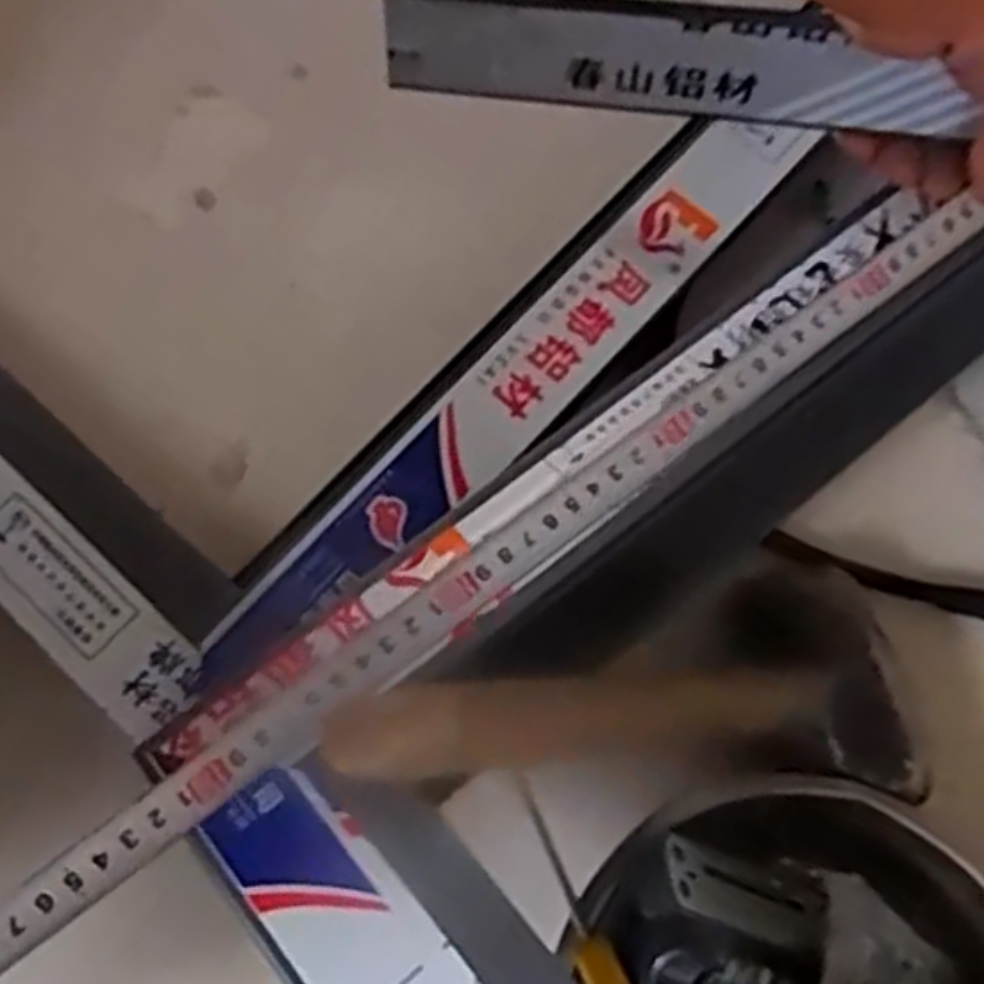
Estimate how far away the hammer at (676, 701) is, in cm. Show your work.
Edge pixels: (322, 729), (913, 740)
True size across the view: about 21.2 cm
Apparent size = sqrt((913 - 322)^2 + (740 - 729)^2) = 591 px
Focal length: about 1140 px
Depth = focal length * true size / apparent size = 1140 * 21.2 / 591 = 40.9 cm
